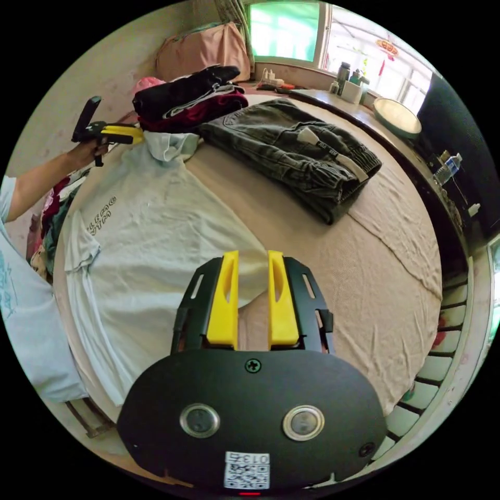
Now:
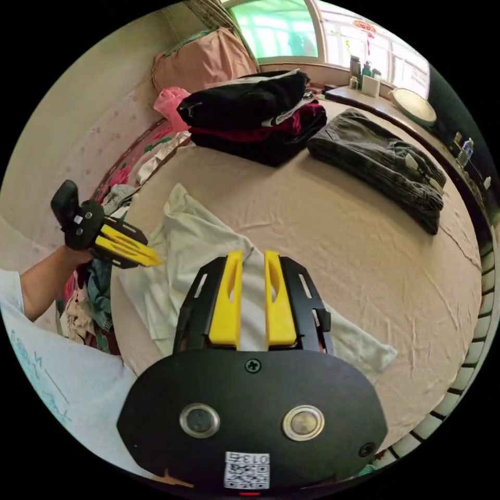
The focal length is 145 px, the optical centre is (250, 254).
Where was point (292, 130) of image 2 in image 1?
[186, 120]
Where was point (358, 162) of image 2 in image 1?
[228, 140]
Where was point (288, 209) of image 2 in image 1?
[155, 185]
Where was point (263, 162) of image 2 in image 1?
hidden
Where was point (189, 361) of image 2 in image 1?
on the gripper
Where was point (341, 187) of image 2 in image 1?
[210, 166]
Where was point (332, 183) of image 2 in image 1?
[204, 163]
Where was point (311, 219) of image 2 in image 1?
[164, 193]
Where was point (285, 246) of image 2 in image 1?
[138, 213]
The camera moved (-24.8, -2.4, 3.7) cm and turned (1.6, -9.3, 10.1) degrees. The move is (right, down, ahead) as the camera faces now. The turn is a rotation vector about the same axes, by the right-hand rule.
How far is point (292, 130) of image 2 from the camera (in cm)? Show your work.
Match in image 1: (186, 120)
Lens distortion: too large to triangulate
Depth ≈ 22.9 cm
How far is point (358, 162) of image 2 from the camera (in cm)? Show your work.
Match in image 1: (228, 140)
Lens distortion: too large to triangulate
Depth ≈ 20.2 cm
